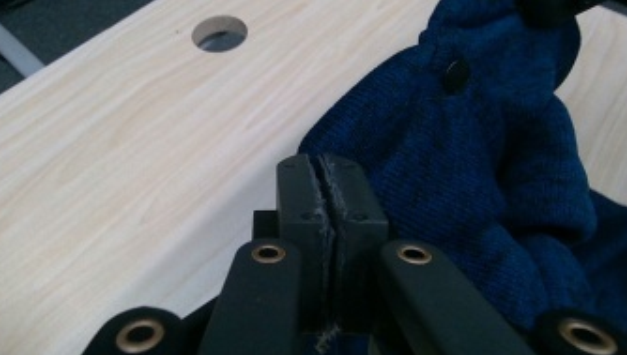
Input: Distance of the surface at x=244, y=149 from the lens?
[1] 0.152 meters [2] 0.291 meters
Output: 2
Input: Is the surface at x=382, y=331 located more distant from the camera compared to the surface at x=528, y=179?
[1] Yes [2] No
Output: 2
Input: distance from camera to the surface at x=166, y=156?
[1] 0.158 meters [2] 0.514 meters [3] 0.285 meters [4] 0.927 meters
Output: 3
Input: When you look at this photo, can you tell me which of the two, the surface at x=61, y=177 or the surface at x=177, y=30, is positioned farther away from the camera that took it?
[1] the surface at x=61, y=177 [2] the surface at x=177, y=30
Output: 2
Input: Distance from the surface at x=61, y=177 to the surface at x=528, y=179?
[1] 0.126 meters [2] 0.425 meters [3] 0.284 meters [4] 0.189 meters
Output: 3
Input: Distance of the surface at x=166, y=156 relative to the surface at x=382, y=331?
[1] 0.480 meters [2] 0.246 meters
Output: 2
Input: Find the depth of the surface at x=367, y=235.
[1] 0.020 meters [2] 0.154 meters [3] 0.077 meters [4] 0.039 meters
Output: 3
